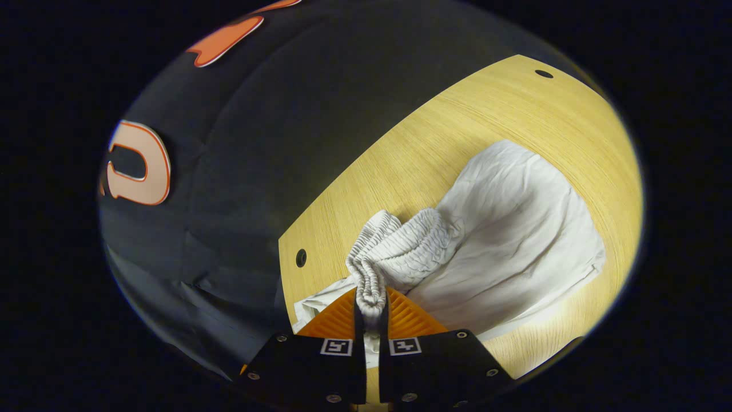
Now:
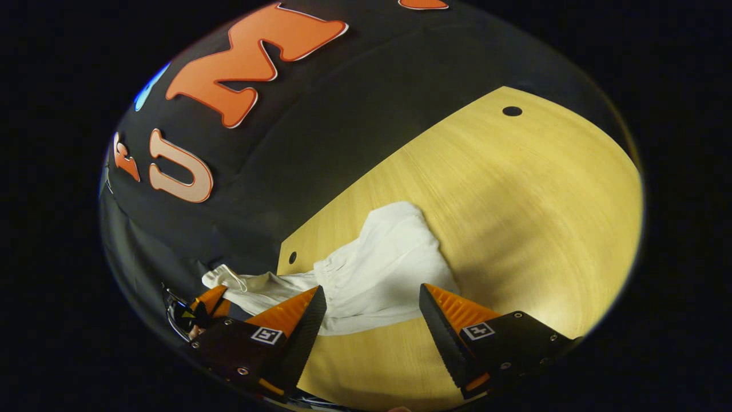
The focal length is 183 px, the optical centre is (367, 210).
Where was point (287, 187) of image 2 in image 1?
[284, 150]
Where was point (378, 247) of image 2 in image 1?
[517, 198]
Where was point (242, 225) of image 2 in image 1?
[222, 225]
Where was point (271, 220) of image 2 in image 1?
[262, 210]
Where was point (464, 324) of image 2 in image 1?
on the gripper
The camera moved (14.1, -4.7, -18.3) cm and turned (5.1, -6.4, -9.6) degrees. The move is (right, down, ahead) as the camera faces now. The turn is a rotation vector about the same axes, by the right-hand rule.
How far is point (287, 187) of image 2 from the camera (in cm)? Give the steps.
Same point in image 1: (284, 150)
Lens distortion: too large to triangulate
Depth by eye ≈ 52.8 cm
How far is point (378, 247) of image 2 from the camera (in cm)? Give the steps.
Same point in image 1: (517, 198)
Lens distortion: too large to triangulate
Depth by eye ≈ 30.0 cm
